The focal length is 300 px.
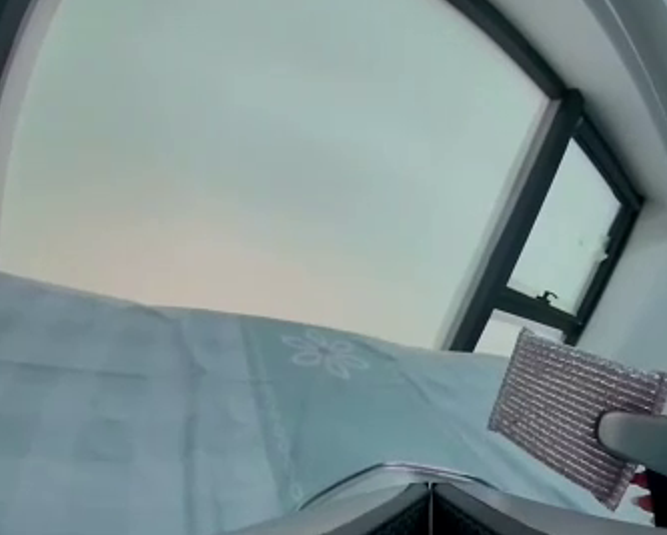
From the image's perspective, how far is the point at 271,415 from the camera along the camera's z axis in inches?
13.69

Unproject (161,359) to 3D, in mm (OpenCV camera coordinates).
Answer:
(-237, 112, 398)

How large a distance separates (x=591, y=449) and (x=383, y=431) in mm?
284

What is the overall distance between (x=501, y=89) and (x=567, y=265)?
0.921 metres

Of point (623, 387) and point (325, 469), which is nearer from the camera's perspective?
point (623, 387)

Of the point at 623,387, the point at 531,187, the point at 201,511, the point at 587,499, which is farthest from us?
the point at 531,187

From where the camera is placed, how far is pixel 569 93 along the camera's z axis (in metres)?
0.907

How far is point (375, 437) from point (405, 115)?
894 millimetres

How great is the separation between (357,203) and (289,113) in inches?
12.39

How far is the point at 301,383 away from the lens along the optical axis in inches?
17.04

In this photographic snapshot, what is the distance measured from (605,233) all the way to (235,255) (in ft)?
5.871

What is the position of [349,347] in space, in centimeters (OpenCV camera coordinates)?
(2.8, 15.8, 59.8)

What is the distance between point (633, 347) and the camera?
1.129 metres

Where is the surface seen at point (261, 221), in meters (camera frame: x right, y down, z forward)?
(-0.201, -0.129, 0.889)

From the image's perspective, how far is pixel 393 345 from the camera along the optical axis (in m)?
0.665

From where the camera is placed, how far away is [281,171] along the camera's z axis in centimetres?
86.8

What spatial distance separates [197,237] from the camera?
85.9 cm

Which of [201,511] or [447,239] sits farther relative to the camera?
[447,239]

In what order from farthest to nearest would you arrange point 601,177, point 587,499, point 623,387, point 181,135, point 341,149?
point 601,177, point 341,149, point 181,135, point 587,499, point 623,387

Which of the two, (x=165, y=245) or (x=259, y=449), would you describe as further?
(x=165, y=245)

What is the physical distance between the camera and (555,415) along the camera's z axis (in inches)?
5.93

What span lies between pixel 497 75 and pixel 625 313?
1378 mm

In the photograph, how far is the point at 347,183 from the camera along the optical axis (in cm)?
91.9
